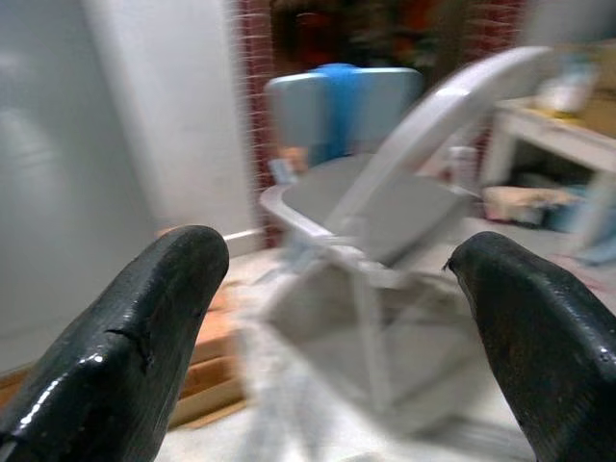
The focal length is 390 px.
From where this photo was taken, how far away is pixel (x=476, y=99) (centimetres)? ~55.8 cm
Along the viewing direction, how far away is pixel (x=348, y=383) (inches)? ~36.9 in
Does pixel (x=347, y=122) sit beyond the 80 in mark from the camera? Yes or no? No
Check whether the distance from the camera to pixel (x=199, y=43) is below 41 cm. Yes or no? No
